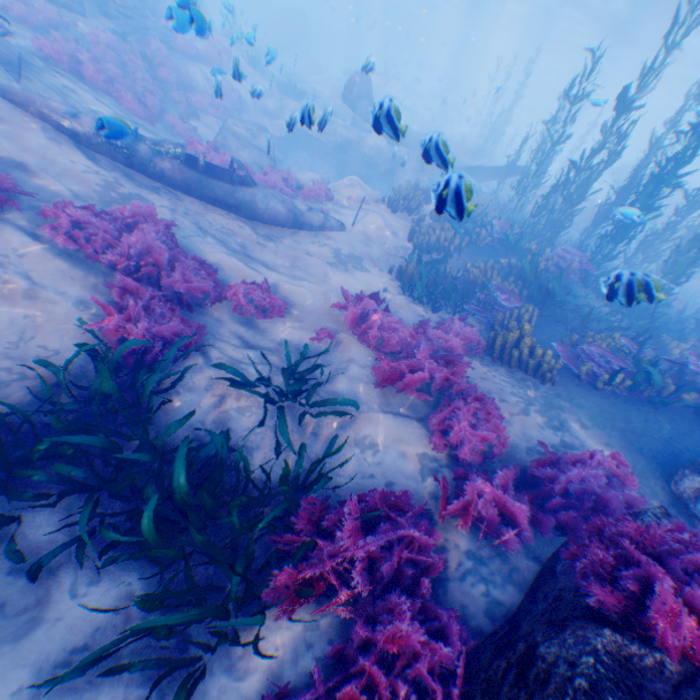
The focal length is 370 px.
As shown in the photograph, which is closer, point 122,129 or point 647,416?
point 122,129

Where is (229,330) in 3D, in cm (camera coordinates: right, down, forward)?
(-211, -34, 645)

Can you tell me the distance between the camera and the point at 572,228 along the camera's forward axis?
22.9 meters

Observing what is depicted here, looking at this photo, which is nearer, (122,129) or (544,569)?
(544,569)

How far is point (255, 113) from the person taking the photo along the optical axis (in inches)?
843

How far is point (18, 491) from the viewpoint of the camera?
3.48 meters

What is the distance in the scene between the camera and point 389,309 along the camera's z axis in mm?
8223

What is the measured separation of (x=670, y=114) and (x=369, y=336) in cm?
7925

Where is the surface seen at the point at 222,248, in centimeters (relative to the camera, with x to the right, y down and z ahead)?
(-286, -227, 828)

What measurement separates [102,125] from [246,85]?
64.8 ft

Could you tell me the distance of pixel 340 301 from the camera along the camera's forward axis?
828cm

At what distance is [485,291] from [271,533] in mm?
8267

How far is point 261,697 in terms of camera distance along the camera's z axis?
3.07 m

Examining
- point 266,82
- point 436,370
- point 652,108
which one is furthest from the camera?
point 652,108

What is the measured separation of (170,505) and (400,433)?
3.10 metres

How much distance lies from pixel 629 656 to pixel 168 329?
5868 millimetres

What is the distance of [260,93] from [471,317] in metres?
9.03

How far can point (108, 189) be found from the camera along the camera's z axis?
7603mm

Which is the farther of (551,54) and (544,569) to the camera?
(551,54)

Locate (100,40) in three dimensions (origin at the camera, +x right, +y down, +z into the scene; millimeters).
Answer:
(-9446, -11723, 14015)

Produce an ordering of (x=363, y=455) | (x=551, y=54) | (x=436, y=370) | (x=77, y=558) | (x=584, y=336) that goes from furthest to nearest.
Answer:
(x=551, y=54), (x=584, y=336), (x=436, y=370), (x=363, y=455), (x=77, y=558)

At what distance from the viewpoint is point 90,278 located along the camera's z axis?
592 centimetres

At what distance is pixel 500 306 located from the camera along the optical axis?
9410 mm
